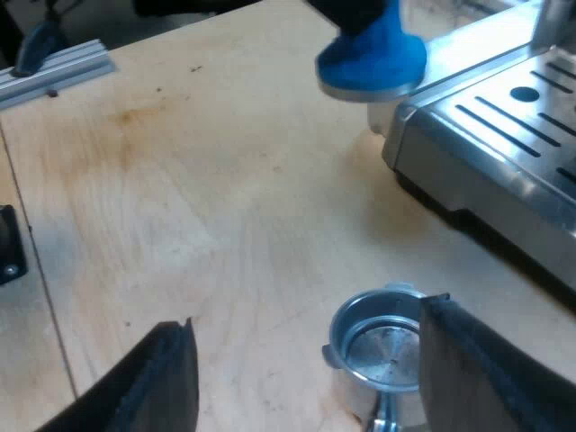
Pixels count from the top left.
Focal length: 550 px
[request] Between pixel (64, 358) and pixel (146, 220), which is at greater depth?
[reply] I'd go with pixel (146, 220).
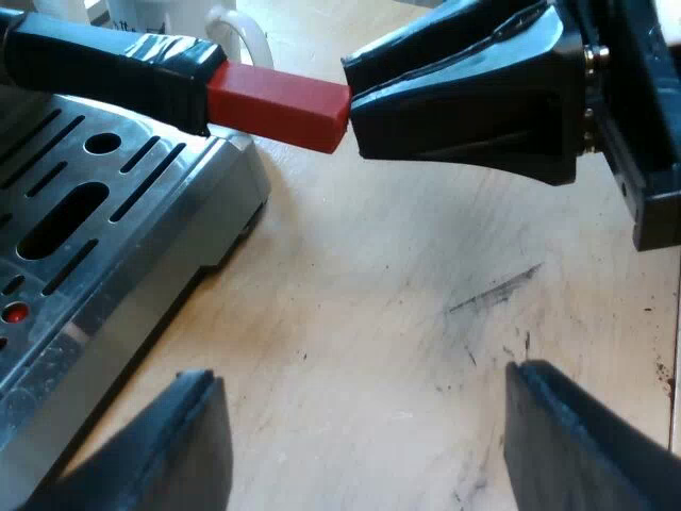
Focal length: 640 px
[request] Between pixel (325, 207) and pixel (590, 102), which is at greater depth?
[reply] I'd go with pixel (325, 207).
